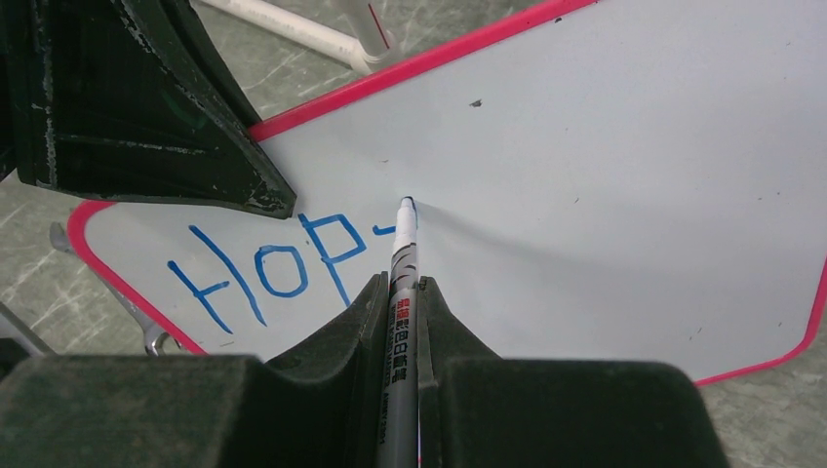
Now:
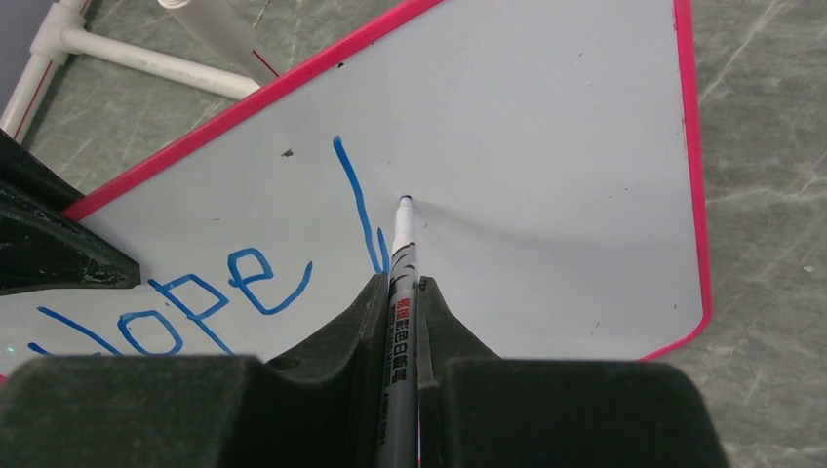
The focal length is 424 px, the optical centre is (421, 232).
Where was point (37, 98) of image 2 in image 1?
hidden
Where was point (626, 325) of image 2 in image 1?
[727, 338]
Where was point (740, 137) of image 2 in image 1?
out of view
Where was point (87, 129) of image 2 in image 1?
hidden
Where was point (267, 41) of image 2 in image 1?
out of view
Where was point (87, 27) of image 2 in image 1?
out of view
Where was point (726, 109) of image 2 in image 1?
out of view
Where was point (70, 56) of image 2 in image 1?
out of view
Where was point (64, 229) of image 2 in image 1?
moved
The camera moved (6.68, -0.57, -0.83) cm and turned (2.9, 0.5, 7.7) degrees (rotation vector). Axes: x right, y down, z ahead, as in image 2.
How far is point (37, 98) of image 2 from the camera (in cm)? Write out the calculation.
In image 1: hidden, so can't triangulate
Depth ≈ 51.2 cm
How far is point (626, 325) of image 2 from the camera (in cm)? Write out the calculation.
In image 1: (727, 338)
Lens distortion: small
With the camera's turn undone = (727, 338) rotated by (-2.9, -0.5, -7.7) degrees = (738, 318)
Disparity in x = 738 - 626 = 112 px
Pixels from centre = 738 - 421 = 317 px
Depth = (focal length * move right - pixels from centre * move ahead) / disparity = (424 * 6.68 - 317 * (-0.83)) / 112 = (2832.32 - (-263.11)) / 112 = 3095.43 / 112 = 27.6 cm
